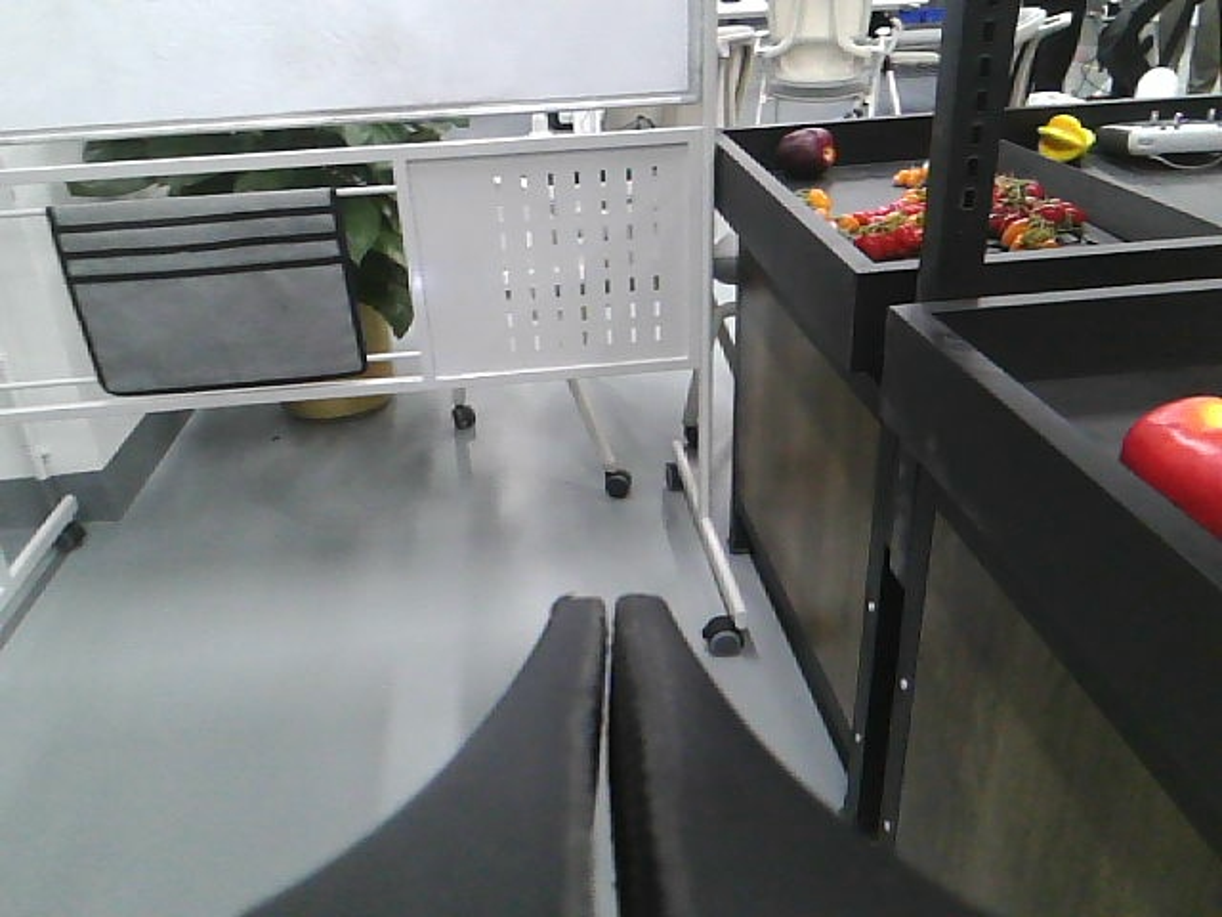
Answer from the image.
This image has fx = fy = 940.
With only a small cloth at hand, which would be easier to cover completely, the grey fabric organiser @ <222, 291> or the fruit @ <808, 148>?
=> The fruit.
If you moved each item into the custom-cut foam slot meant for the other, which would refuse to go in, the grey fabric organiser @ <222, 291> or the fruit @ <808, 148>?
=> The grey fabric organiser.
Suppose the planner flips the frame vertically. Which side, right or left, holds the fruit @ <808, 148>?
=> Right.
